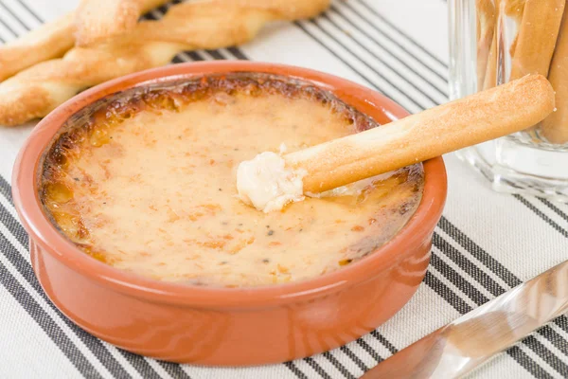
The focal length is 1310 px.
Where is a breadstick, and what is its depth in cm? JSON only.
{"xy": [425, 134], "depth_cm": 45.8}
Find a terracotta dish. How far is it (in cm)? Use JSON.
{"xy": [224, 308], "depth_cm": 40.7}
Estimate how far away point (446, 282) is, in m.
0.469
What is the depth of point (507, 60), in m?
0.493
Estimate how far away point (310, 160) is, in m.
0.463
